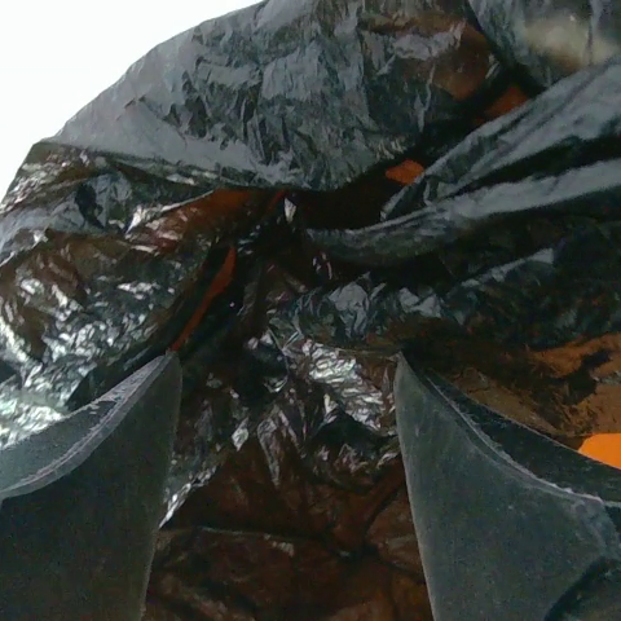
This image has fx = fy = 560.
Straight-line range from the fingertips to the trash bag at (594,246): 80 mm.
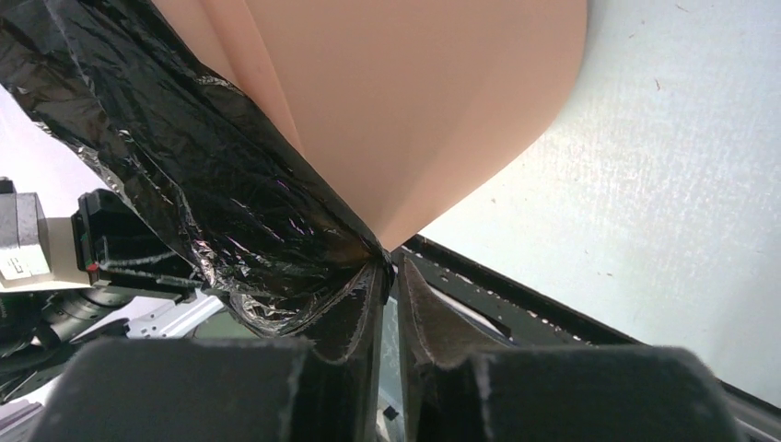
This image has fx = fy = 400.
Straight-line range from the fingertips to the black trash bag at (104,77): 108 mm.
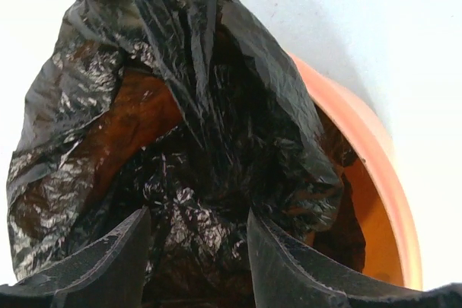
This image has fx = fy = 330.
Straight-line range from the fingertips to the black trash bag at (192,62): 74 mm.
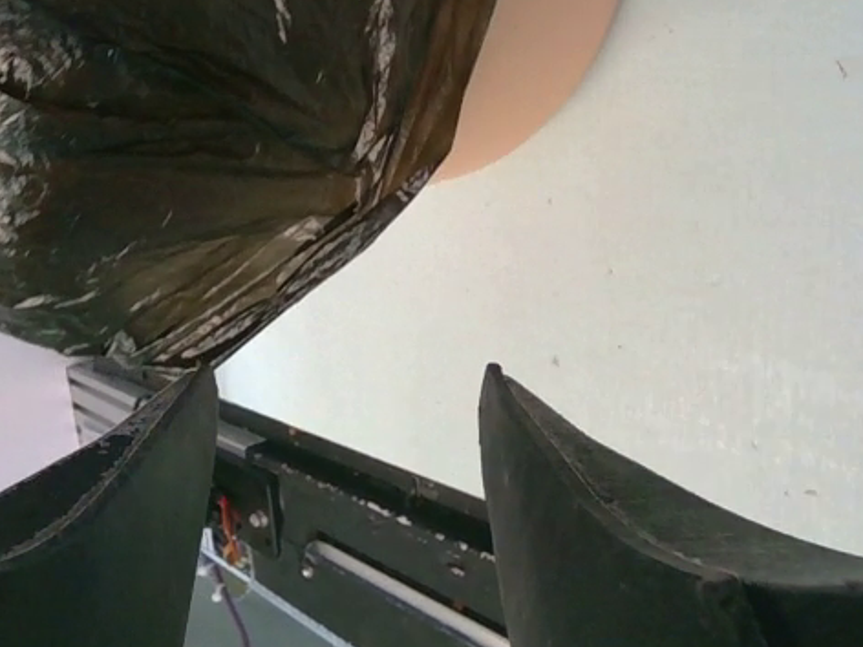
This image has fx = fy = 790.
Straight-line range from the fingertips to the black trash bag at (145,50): 80 mm.
